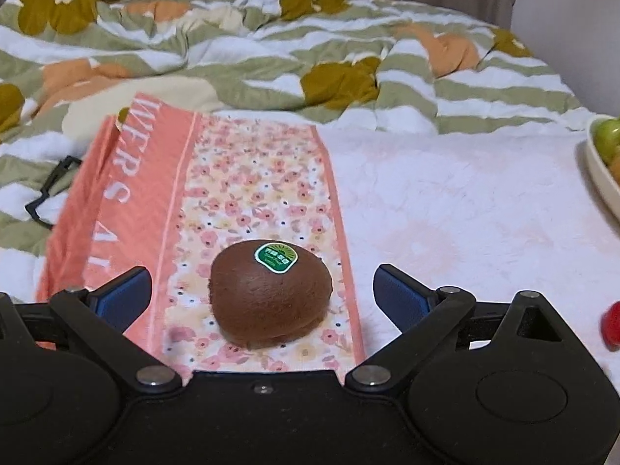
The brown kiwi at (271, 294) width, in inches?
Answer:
approx. 2.5 inches
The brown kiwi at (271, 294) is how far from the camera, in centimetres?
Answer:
approx. 16.8 centimetres
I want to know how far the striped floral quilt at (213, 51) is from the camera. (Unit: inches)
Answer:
approx. 30.4 inches
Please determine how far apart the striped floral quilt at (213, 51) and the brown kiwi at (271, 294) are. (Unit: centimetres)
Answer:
approx. 70.8 centimetres
